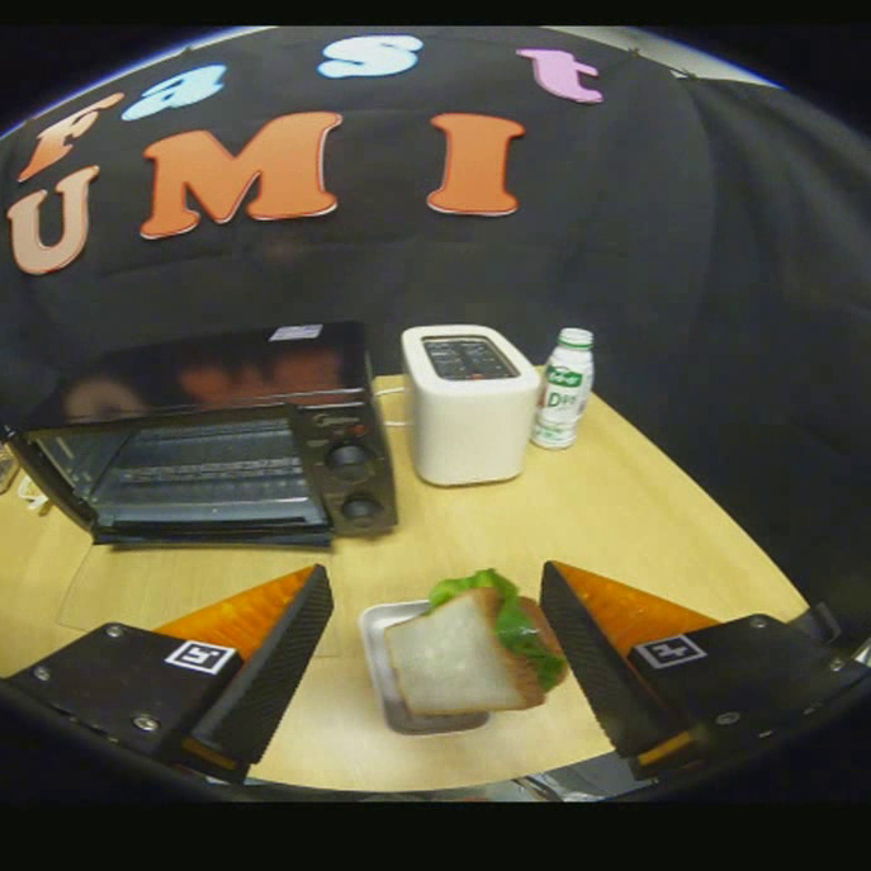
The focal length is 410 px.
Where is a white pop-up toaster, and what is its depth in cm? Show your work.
Position in the image: (470, 405)
Edges: (410, 410), (540, 396)
Size in pixels = √((540 − 410)² + (410 − 396)²) = 131 px
Real size ≈ 12.7 cm
Depth = focal length × real size ÷ size in pixels = 410 × 12.7 ÷ 131 = 39.7 cm
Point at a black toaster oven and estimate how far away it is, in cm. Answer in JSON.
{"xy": [208, 446], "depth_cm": 45.7}
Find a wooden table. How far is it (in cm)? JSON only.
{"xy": [628, 517], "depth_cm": 41.8}
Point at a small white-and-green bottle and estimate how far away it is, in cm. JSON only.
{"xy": [566, 388], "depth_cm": 46.3}
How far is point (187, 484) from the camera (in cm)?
40.2
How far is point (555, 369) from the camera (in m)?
0.46
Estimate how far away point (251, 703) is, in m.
0.07
